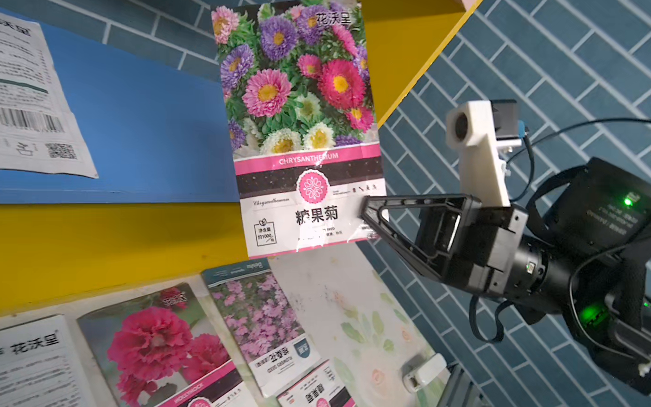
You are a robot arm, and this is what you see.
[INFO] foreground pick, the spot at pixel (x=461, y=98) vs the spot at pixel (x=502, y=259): the spot at pixel (x=502, y=259)
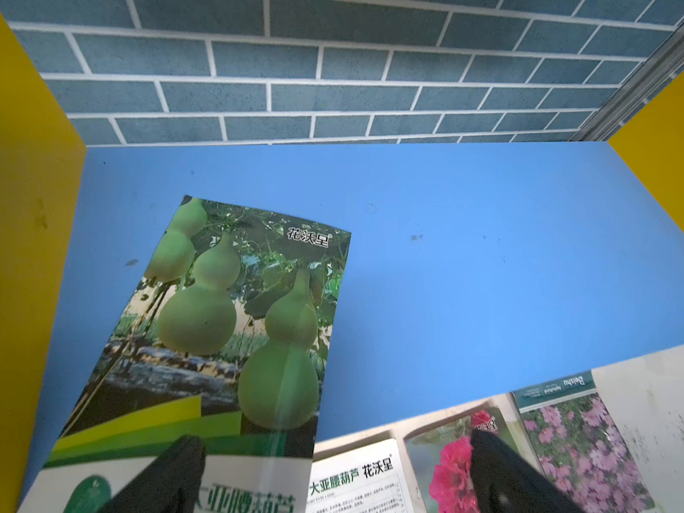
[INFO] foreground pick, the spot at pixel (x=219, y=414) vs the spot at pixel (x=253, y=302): the spot at pixel (x=219, y=414)
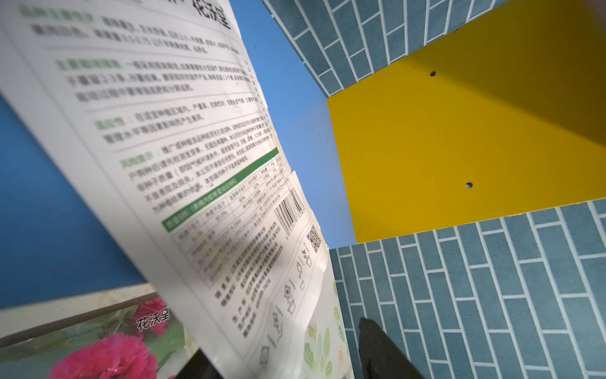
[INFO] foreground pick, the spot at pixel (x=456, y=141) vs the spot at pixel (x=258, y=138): the spot at pixel (x=258, y=138)
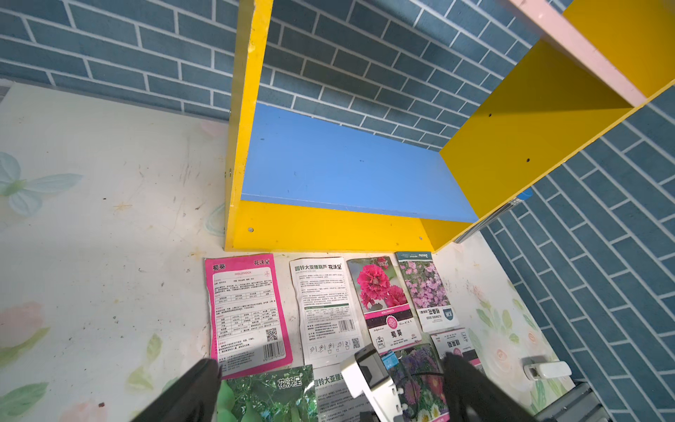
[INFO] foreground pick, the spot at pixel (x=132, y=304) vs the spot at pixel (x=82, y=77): the spot at pixel (x=132, y=304)
